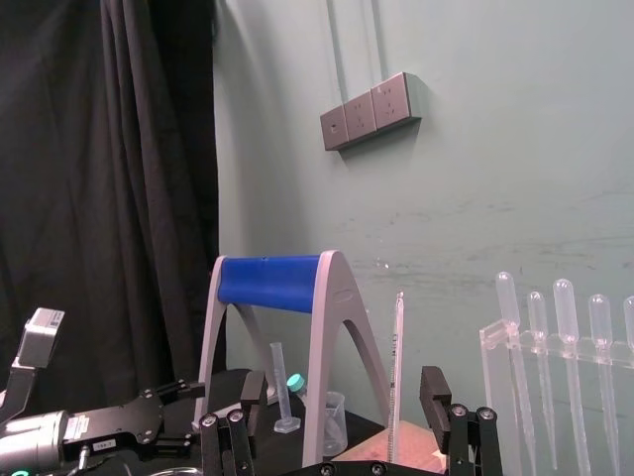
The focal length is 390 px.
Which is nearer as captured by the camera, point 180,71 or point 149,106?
point 149,106

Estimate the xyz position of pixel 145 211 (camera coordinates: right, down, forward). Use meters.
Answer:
(-0.468, -0.087, 1.036)

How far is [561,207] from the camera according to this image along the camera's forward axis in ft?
1.927

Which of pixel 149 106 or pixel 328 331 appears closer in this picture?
pixel 328 331

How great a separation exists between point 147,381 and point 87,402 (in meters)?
0.267

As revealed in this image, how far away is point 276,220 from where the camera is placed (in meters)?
1.222

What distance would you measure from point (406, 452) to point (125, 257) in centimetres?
92.7

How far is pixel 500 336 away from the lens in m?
0.357

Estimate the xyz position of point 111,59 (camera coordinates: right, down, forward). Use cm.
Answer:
(-58.6, -51.9, 108.2)

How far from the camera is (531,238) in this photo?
627 mm

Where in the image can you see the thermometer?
(397, 377)

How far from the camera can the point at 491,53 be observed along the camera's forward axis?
639 millimetres

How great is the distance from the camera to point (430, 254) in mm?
788

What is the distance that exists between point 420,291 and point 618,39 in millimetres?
513

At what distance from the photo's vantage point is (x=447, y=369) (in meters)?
0.786

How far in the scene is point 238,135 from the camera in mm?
1344

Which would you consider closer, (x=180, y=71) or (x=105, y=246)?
(x=105, y=246)

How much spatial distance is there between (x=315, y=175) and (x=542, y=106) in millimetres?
576
